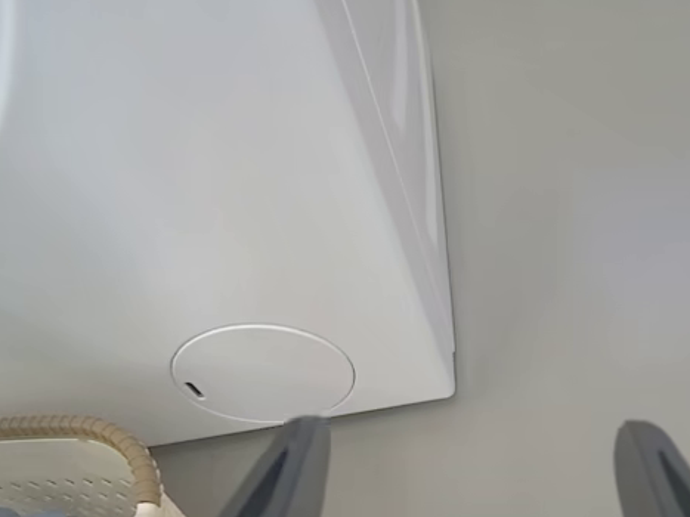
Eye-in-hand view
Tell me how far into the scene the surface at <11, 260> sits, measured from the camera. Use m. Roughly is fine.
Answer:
Approx. 0.36 meters
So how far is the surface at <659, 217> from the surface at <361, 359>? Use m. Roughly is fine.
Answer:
Approx. 0.26 meters
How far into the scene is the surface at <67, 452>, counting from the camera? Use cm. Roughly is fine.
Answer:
Approx. 40 centimeters
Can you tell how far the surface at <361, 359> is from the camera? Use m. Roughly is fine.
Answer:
Approx. 0.42 meters
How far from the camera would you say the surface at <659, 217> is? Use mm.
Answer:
Approx. 515 millimeters
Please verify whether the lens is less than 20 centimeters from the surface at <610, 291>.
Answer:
No
